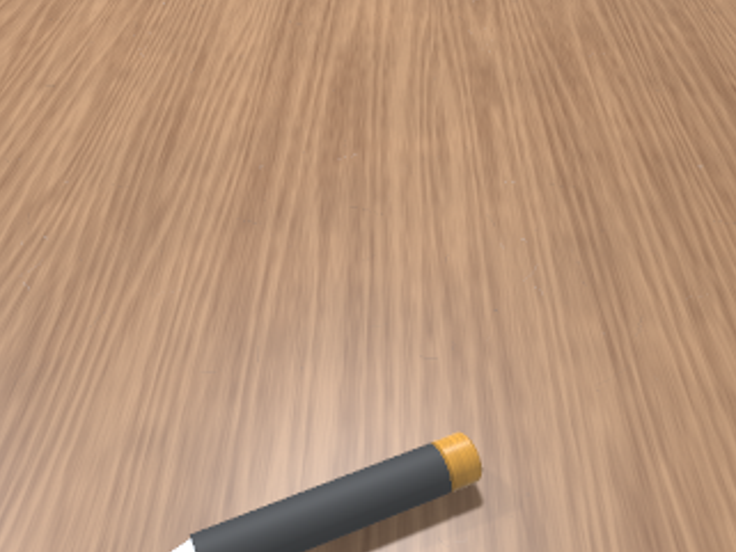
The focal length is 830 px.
Input: Along the viewing direction, how far away is the marker located at (312,518)? Report lengths in centimetres. No need to be exact.
Output: 22 centimetres
Input: distance from pixel (223,486) to pixel (429,8)? Report lengths in centimetres. No need to be exact.
Output: 35 centimetres
Input: Looking at this photo, is pixel (512,358) farther from the camera than pixel (299,56)?
Output: nope
Input: Who's closer to the camera, pixel (429,8) or pixel (335,408)?
Output: pixel (335,408)
Input: Tell me which of pixel (663,30) and pixel (223,486) sits nearer to the lens.
Output: pixel (223,486)
Input: What depth would a depth sensor at the camera report for pixel (65,516)? Report lengths in centimetres. No need to be exact.
Output: 24 centimetres
Input: Report the point-to-point distance between pixel (299,56) and the marker located at (312,518). Report lengths in centimetres. No need to be exact.
Output: 31 centimetres
